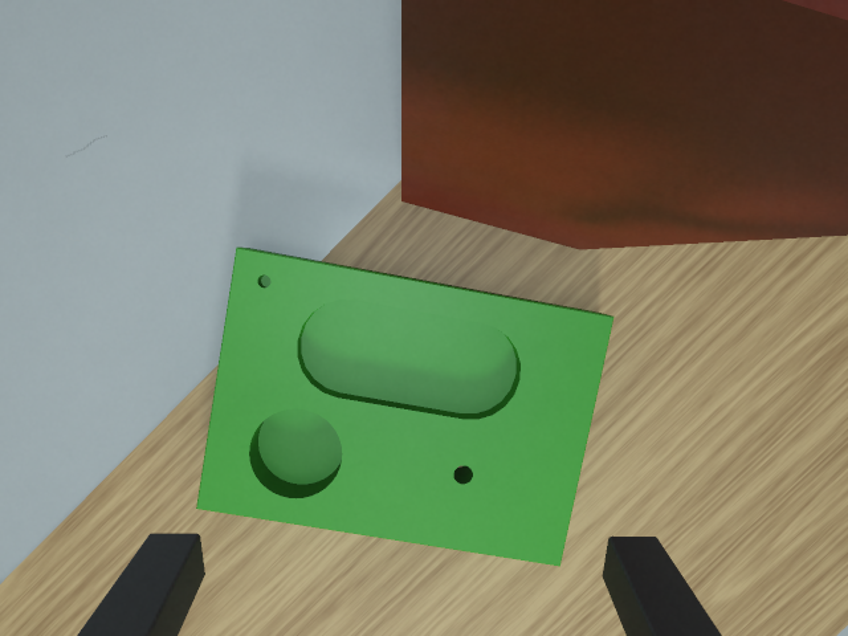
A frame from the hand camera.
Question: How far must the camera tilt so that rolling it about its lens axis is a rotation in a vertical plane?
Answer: 84°

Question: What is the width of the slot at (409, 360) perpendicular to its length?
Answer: 4 cm

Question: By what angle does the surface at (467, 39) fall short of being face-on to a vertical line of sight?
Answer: 90°

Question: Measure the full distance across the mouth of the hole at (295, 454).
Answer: 3 cm

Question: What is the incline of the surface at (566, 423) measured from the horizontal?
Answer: 0°

